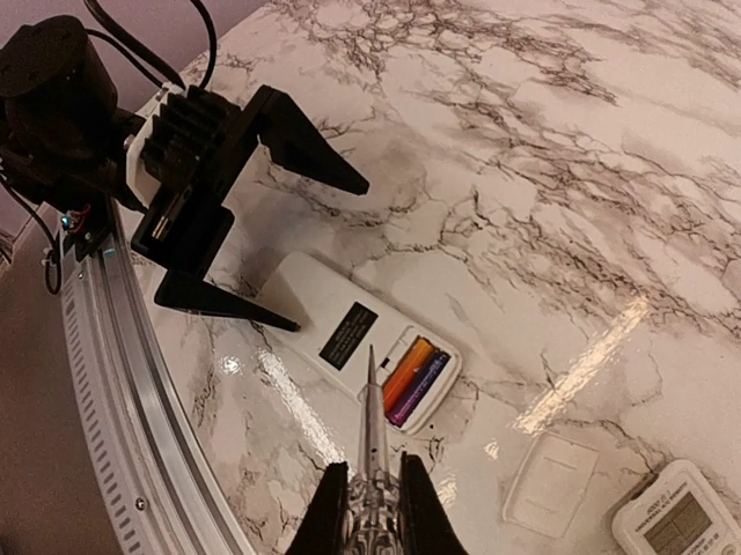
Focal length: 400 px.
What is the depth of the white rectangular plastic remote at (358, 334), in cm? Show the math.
Actual size ≈ 5.0 cm
Edge pixels: (329, 375), (382, 302)
Size in the image = sqrt((382 - 329)^2 + (375 - 302)^2) = 90 px
Depth = focal length * actual size / size in the image = 400 * 5.0 / 90 = 22.2 cm
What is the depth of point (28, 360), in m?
0.377
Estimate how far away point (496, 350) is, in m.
0.202
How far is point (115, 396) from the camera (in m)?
0.291
